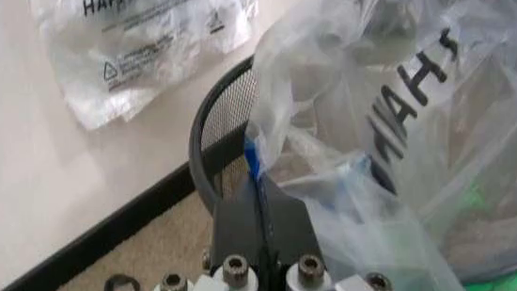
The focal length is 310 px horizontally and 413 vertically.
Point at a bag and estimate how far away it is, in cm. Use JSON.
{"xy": [128, 28], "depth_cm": 40.3}
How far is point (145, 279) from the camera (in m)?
0.509
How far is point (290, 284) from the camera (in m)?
0.088
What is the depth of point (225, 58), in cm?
52.5
